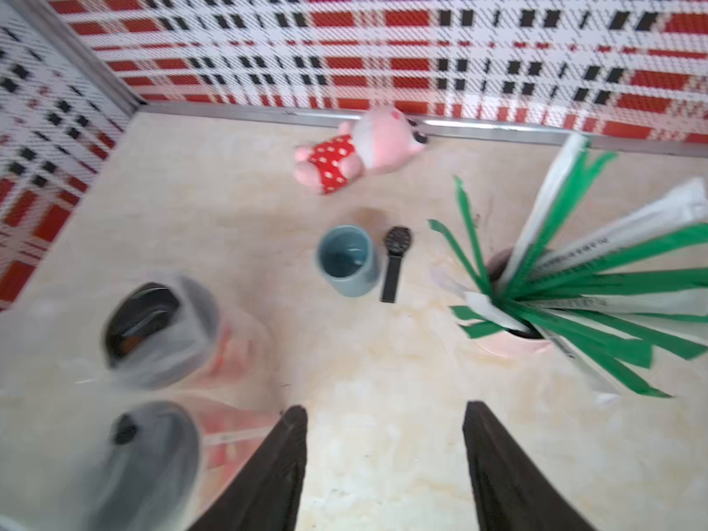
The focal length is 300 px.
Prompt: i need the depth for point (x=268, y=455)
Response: 7.5 cm

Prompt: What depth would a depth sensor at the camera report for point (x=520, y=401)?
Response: 33.8 cm

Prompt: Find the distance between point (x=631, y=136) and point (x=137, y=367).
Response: 70.8 cm

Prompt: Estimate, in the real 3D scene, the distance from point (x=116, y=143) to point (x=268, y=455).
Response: 88.2 cm

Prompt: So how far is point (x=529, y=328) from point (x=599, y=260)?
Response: 8.0 cm

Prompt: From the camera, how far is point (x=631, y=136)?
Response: 44.0 cm

